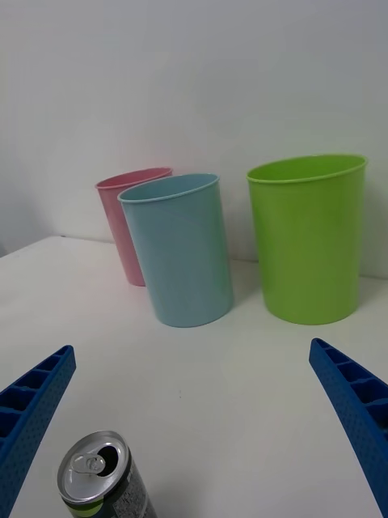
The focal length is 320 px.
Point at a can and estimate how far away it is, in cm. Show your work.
Position in the image: (100, 477)
Edges: (63, 500), (136, 470)
Size in the image = √((136 - 63)² + (500 - 470)²) = 79 px
Physical size ≈ 5.2 cm
Distance from the camera = focal length · physical size / size in the image = 320 · 5.2 / 79 = 21.1 cm
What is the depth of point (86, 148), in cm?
85.6
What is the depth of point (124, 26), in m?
0.623
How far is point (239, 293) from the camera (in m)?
0.595
